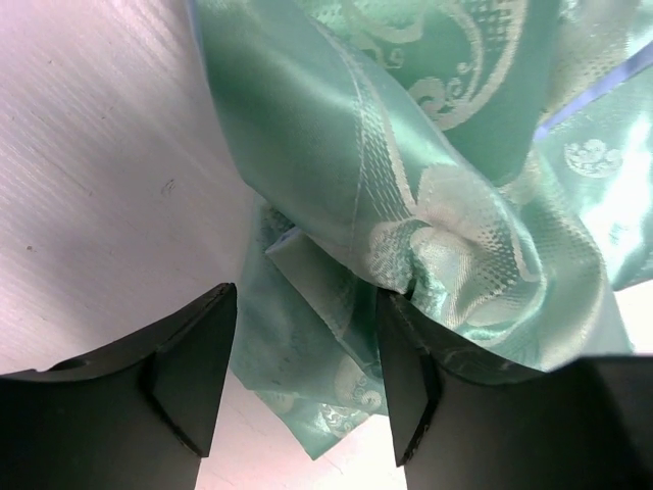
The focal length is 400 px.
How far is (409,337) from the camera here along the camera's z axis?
0.307ft

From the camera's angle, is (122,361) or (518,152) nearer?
(122,361)

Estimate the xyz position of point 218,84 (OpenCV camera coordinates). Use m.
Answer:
(-0.022, -0.036, 0.086)

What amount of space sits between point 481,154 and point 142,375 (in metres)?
0.10

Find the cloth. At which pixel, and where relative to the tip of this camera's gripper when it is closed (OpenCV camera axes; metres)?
(408, 174), offset (0.027, -0.035, -0.052)

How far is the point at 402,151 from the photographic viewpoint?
0.09m

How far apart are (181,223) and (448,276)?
0.309ft

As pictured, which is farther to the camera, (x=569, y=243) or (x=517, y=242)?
(x=569, y=243)

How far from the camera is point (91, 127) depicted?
12.7 centimetres

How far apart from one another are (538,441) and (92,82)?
0.14 m

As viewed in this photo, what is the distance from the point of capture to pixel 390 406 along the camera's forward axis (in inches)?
4.58

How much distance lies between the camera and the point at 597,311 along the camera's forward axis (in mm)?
154

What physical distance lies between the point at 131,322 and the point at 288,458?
0.11 meters

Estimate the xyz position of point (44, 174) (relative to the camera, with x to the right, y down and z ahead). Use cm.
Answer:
(-8.8, -2.4, 12.8)

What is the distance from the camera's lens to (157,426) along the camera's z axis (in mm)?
80

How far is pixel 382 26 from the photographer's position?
94mm

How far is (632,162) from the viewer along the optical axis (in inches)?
7.17

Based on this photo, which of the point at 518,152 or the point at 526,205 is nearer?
the point at 518,152
